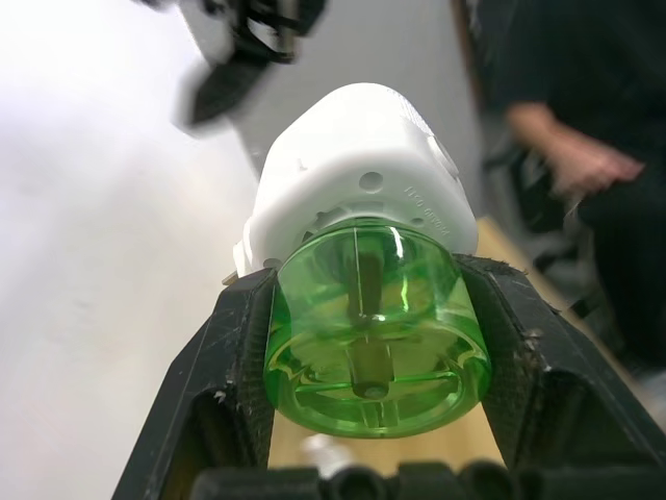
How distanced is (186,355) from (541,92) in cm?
97.8

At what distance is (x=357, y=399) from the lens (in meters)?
0.081

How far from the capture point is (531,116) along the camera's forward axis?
86.1cm

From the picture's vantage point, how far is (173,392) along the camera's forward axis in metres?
0.062

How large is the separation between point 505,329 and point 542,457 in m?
0.022

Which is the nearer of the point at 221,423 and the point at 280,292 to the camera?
the point at 221,423

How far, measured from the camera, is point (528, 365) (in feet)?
0.208

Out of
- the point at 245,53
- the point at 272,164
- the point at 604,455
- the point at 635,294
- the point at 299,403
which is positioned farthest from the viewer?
the point at 635,294

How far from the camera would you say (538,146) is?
2.824 ft

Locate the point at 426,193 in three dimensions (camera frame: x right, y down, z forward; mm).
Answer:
(21, -13, 94)

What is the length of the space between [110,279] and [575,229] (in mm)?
902

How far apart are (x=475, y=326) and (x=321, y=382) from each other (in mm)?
31

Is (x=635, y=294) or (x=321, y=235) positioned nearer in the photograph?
(x=321, y=235)

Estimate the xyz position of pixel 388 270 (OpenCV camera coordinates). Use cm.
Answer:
(1.1, 0.4, 8.1)

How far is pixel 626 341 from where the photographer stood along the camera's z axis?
86.4cm

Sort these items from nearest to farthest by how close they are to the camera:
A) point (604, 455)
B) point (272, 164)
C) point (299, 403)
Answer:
point (604, 455) → point (299, 403) → point (272, 164)

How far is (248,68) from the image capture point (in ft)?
0.668

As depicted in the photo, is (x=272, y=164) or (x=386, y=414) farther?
(x=272, y=164)

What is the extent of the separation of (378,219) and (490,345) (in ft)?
0.115

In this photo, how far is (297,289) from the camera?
8.4 centimetres

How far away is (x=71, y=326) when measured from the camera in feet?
0.811

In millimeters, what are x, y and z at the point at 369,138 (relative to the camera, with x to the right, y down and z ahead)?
(8, -25, 92)
